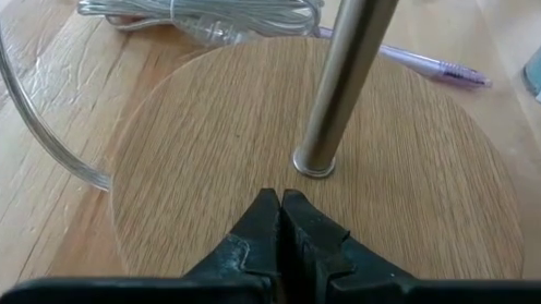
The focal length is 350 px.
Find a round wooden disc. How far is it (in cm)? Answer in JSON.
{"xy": [417, 191], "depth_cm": 12.1}
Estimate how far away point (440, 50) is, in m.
0.206
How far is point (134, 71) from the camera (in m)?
0.185
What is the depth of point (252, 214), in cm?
8.5
